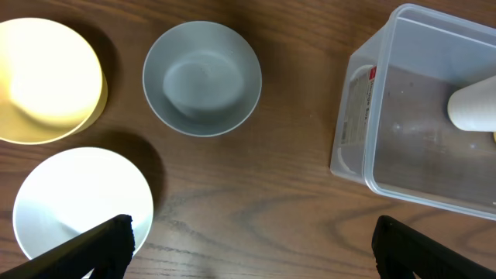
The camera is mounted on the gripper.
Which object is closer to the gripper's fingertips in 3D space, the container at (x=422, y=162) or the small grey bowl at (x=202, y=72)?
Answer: small grey bowl
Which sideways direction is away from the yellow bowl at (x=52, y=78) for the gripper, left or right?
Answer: right
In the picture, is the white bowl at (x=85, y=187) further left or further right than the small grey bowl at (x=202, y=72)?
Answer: left
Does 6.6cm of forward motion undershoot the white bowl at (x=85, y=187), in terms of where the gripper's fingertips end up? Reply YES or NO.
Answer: YES
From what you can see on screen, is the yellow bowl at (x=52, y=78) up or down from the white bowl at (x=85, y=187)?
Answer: up
